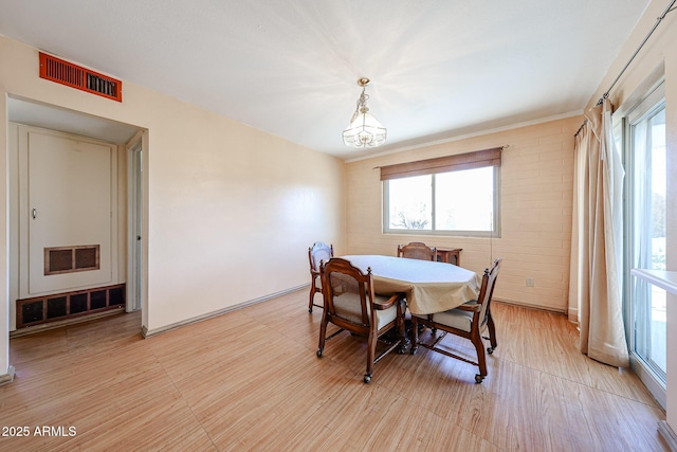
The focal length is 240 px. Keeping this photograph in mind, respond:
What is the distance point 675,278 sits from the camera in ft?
3.13

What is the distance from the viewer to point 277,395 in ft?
5.41

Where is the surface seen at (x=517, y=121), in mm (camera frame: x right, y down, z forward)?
(2359, -1378, 3119)

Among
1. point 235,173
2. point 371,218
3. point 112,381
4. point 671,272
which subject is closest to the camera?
point 671,272

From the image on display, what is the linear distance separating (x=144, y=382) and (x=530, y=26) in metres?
3.73

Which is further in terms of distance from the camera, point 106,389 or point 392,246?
point 392,246

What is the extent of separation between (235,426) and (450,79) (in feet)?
10.4

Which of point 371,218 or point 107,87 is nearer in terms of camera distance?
point 107,87

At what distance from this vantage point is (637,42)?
5.25 ft

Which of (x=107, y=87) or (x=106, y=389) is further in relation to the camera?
(x=107, y=87)

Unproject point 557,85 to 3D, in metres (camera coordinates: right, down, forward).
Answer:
(2.13, -1.37, 2.30)

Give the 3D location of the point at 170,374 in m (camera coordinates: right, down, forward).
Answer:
(-1.31, 1.16, 1.86)

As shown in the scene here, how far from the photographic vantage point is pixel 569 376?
1.79 m

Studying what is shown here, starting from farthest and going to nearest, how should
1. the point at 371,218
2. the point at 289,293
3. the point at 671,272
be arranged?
the point at 371,218
the point at 289,293
the point at 671,272

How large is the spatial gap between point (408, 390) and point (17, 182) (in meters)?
4.40

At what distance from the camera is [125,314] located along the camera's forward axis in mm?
3094

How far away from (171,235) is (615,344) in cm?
417

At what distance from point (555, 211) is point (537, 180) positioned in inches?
17.4

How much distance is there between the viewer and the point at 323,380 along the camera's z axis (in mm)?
1791

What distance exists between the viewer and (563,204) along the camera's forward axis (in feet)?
9.68

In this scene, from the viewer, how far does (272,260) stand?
367 centimetres

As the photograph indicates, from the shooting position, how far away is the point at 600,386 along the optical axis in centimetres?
167

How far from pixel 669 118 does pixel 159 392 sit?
357 cm
